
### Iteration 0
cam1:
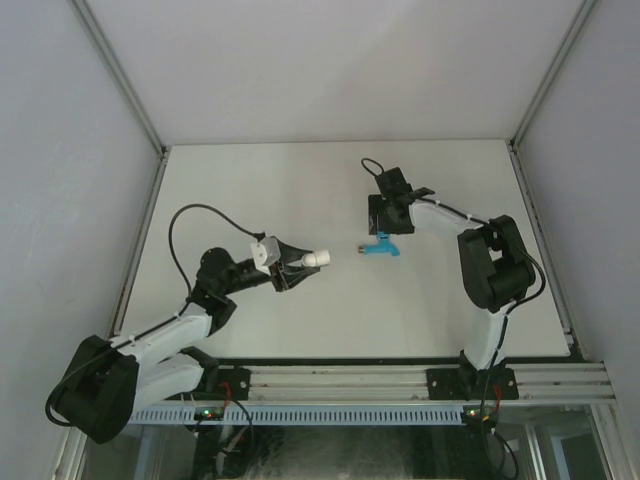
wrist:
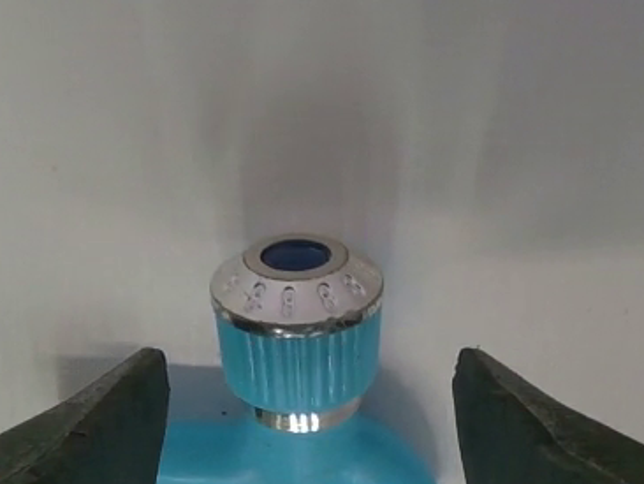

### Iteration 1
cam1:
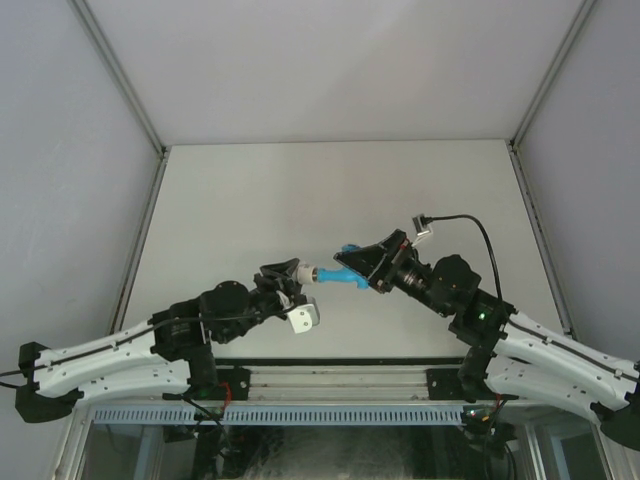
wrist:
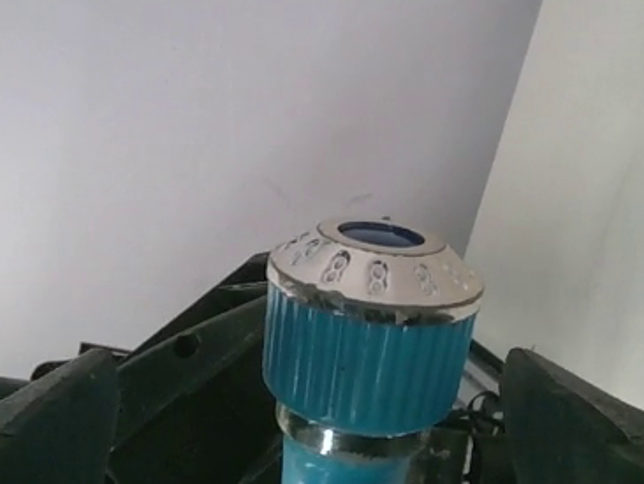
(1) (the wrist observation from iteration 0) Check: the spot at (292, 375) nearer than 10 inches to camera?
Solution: Yes
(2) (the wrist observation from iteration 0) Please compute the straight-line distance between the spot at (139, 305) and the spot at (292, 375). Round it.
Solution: 2 inches
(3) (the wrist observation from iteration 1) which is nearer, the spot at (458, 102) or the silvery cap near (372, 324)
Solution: The silvery cap near (372, 324)
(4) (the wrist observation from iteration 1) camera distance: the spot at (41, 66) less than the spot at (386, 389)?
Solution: No
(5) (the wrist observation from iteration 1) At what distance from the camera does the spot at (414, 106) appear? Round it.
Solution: 31 inches
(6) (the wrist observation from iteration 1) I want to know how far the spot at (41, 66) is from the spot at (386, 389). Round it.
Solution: 27 inches
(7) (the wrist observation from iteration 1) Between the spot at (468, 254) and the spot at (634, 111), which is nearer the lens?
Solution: The spot at (634, 111)
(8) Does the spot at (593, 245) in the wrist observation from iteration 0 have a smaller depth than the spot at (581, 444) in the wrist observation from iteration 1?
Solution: No
